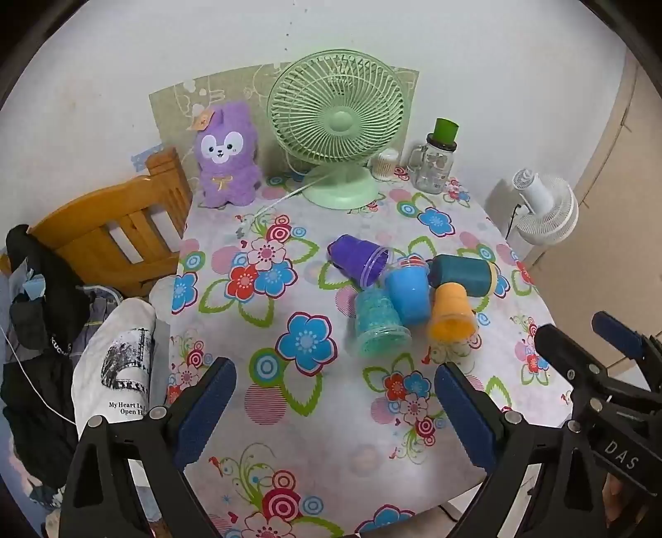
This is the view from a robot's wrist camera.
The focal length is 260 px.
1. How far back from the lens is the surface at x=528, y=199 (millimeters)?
about 622mm
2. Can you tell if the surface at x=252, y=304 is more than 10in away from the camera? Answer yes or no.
yes
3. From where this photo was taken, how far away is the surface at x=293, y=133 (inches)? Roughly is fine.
about 13in
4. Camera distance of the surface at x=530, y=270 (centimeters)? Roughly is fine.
about 121cm
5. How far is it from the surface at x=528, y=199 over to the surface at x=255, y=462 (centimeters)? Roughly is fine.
about 98cm
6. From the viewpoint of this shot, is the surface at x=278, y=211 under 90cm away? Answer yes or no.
yes
